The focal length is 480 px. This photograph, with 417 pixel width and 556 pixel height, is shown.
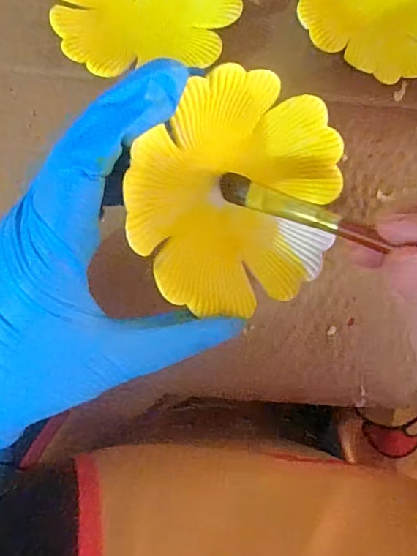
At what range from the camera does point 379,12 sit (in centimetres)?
26.2

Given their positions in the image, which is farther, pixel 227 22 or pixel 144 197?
pixel 227 22

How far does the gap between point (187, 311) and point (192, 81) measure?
8.7 centimetres

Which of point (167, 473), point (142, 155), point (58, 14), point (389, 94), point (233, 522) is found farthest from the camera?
point (389, 94)

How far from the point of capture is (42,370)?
17.9cm

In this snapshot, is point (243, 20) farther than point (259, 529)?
Yes

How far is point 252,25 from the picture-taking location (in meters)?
0.274

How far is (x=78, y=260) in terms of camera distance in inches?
6.50

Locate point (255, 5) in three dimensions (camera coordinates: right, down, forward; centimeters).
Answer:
(2.8, -16.2, 27.2)

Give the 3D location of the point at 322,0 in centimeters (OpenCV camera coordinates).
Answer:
(6.4, -15.8, 25.7)

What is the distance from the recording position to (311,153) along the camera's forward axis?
20.7 cm

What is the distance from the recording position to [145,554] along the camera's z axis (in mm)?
175

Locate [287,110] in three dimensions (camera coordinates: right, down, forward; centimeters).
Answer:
(3.3, -7.1, 19.5)

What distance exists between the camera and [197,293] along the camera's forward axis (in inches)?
7.73

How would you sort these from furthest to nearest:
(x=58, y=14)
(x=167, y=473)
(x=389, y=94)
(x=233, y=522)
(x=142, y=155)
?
(x=389, y=94) > (x=58, y=14) > (x=167, y=473) > (x=233, y=522) > (x=142, y=155)

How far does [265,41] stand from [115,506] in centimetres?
25.3

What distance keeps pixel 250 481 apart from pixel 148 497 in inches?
1.76

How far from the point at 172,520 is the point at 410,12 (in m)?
0.288

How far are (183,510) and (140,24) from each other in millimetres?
246

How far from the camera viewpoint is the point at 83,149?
151 millimetres

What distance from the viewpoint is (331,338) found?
28.1 centimetres

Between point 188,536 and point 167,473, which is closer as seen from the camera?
point 188,536

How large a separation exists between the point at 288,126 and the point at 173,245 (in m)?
0.071
